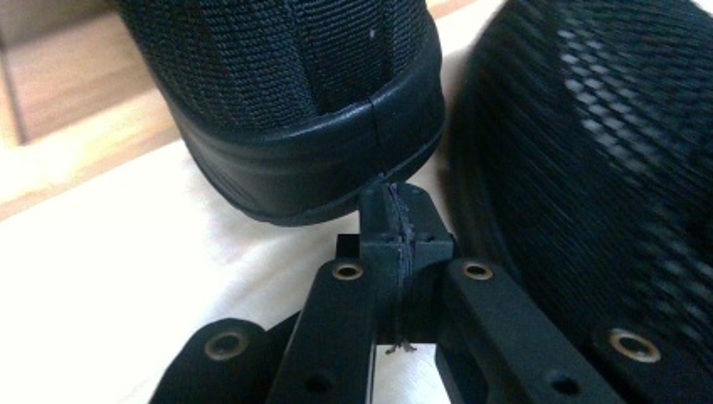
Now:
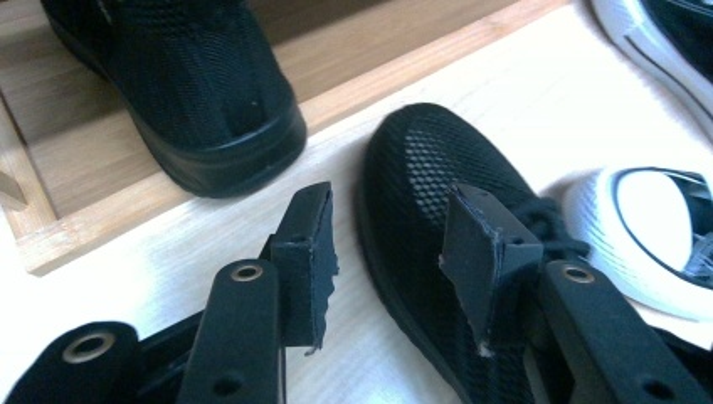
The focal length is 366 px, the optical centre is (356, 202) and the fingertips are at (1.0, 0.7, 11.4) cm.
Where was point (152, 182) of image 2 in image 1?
[147, 102]
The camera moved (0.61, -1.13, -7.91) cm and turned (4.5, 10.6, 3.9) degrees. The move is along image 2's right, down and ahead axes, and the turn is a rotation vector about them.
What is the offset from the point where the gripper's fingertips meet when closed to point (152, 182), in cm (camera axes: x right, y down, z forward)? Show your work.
Match in image 1: (147, 102)
Lens distortion: small
Without the rotation = (147, 102) rotated by (-4.5, -10.6, -3.9) degrees = (44, 139)
Parallax in x = 44 − 152 = -108 px
Pixels from centre = 44 − 356 = -312 px
Depth = (focal length × move right − pixels from centre × move ahead) ÷ parallax = (366 × 0.61 − (-312) × (-7.91)) ÷ (-108) = (223.26 − 2467.92) ÷ (-108) = -2244.66 ÷ (-108) = 20.8 cm
Right of the camera = (x − centre x) × depth ÷ focal length = (152 − 356) × 20.8 ÷ 366 = -11.6 cm
Down from the camera = (y − centre y) × depth ÷ focal length = (182 − 202) × 20.8 ÷ 366 = -1.1 cm
From the fingertips = (right, down, depth) − fingertips = (-11.6, -1.1, 20.8) − (1.0, 0.7, 11.4) = (-12.6, -1.8, 9.4) cm
Between the fingers? no
